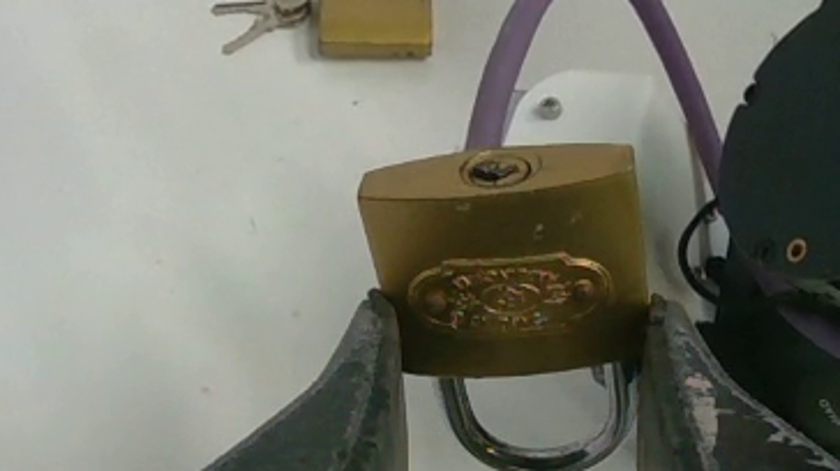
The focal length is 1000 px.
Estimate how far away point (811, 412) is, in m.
0.251
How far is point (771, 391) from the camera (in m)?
0.257
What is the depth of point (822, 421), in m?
0.251
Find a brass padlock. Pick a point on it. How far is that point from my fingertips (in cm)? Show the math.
Where the fingertips would meet: at (532, 322), depth ~ 14.9 cm
Brass padlock: at (506, 241), depth ~ 13.0 cm
Forward = object depth - fingertip depth = 13.0 - 14.9 = -1.9 cm
Right of the fingertips ~ -0.3 cm
Down from the fingertips ~ -1.3 cm
Total distance = sqrt(forward**2 + right**2 + down**2) = sqrt((-1.9)**2 + (-0.3)**2 + (-1.3)**2) = 2.3 cm
